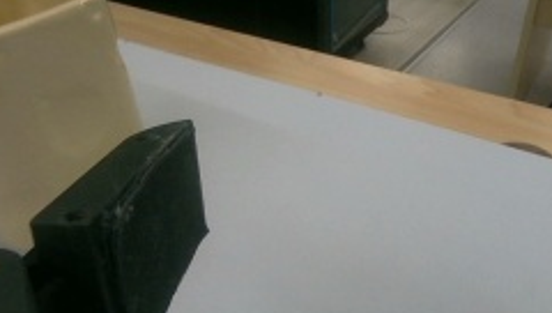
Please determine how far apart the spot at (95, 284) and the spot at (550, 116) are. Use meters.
0.379
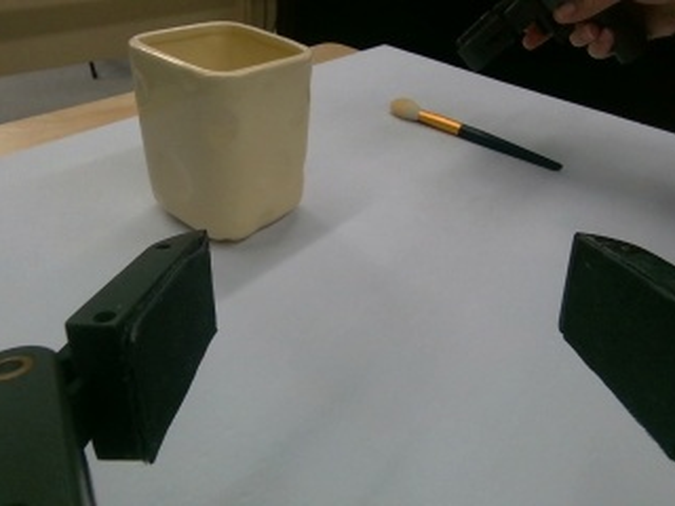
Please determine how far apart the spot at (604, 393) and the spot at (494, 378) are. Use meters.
0.059
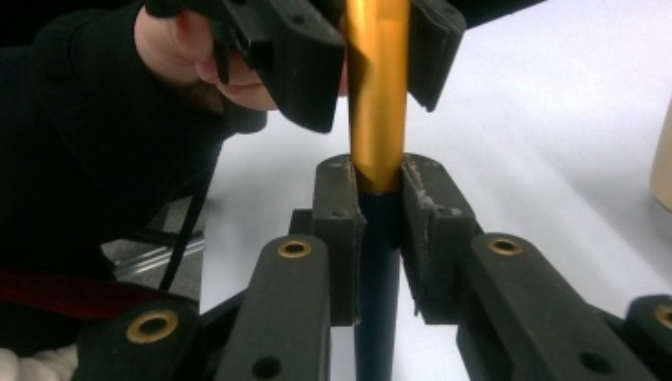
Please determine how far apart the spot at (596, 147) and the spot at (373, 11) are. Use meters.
0.257
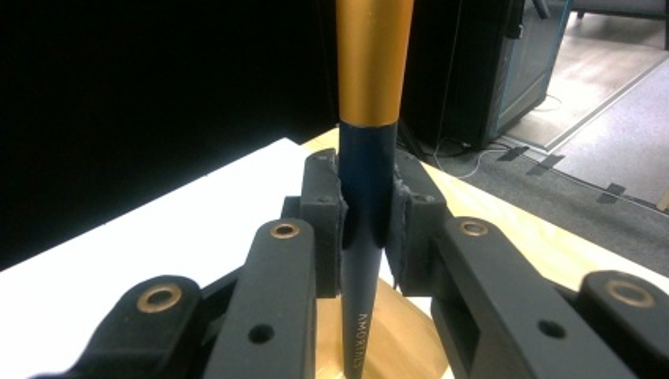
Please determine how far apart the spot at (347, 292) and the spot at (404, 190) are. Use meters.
0.046
